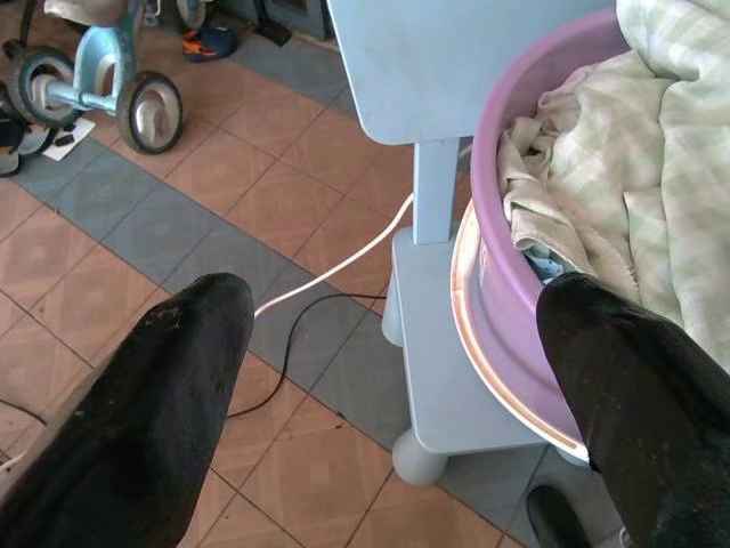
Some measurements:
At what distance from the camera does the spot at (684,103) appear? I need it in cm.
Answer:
roughly 26.0 cm
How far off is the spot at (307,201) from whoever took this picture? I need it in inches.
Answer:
roughly 38.8 in
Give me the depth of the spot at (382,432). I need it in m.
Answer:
roughly 0.799 m
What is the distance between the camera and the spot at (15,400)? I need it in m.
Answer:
roughly 0.857 m
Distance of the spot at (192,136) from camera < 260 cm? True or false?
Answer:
true
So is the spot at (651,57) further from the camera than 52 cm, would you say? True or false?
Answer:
false
